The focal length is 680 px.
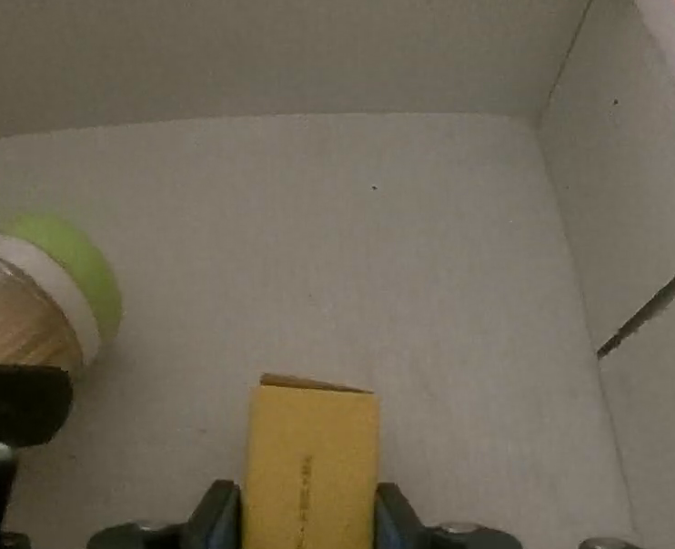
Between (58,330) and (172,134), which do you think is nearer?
(58,330)

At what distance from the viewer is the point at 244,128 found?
0.780 feet

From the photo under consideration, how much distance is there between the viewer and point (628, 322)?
194 mm

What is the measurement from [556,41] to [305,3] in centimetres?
8.6

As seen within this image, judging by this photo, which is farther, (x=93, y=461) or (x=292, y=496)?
(x=93, y=461)

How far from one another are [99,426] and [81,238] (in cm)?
5.5

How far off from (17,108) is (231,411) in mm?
135

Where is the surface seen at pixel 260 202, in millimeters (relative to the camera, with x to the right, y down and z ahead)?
(-25, -24, 224)

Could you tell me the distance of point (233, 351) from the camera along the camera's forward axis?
0.197 metres

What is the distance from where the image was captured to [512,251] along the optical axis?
224 mm

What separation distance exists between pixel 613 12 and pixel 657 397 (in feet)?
0.389

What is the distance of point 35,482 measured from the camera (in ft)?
0.564

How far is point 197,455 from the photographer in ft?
0.596

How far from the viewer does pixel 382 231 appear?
0.730ft

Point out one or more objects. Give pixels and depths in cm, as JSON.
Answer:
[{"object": "jar", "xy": [24, 309], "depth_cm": 15.8}, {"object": "open cardboard box", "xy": [178, 17], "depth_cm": 20.1}, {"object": "small yellow carton", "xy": [307, 529], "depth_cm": 12.4}]

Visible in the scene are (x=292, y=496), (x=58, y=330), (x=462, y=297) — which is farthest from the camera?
(x=462, y=297)

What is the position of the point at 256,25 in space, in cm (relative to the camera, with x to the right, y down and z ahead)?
(-2.5, -8.0, 20.7)

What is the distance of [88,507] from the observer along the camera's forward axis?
0.171 metres
